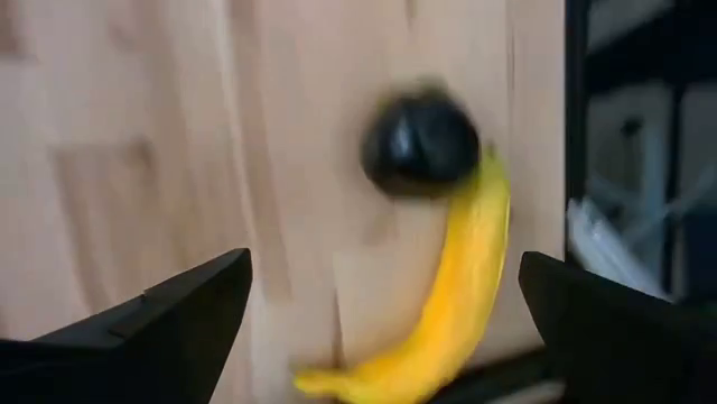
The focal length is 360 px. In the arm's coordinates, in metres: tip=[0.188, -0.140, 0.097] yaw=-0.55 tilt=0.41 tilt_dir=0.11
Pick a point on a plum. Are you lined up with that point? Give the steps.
Plum: pixel (420, 143)
Where the gripper would land: (312, 216)
Error right in the image ≈ 0.050 m
Error up in the image ≈ 0.043 m
Image right, in the arm's axes = (cos(yaw), sin(yaw)) = (cos(-0.55), sin(-0.55)) = (0.853, -0.523)
Image up, in the arm's axes = (-sin(yaw), cos(yaw)) = (0.523, 0.853)
Move = error right × image right + error up × image up = 0.050 × (0.853, -0.523) + 0.043 × (0.523, 0.853) = (0.065, 0.011) m
New position = tip + move = (0.188, -0.140) + (0.065, 0.011) = (0.253, -0.129) m
Length of the move = √(0.065² + 0.011²) = 0.066 m
Lined up (within 0.02 m)? 0.066 ≥ 0.02, so no
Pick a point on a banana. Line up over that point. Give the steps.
Banana: pixel (445, 302)
Where the gripper would land: (312, 216)
Error right in the image ≈ 0.083 m
Error up in the image ≈ -0.058 m
Image right, in the arm's axes = (cos(yaw), sin(yaw)) = (cos(-0.55), sin(-0.55)) = (0.853, -0.523)
Image up, in the arm's axes = (-sin(yaw), cos(yaw)) = (0.523, 0.853)
Move = error right × image right + error up × image up = 0.083 × (0.853, -0.523) + (-0.058) × (0.523, 0.853) = (0.040, -0.093) m
New position = tip + move = (0.188, -0.140) + (0.040, -0.093) = (0.228, -0.233) m
Length of the move = √(0.040² + (-0.093)²) = 0.101 m
Lined up before moving (within 0.02 m)? 0.101 ≥ 0.02, so no
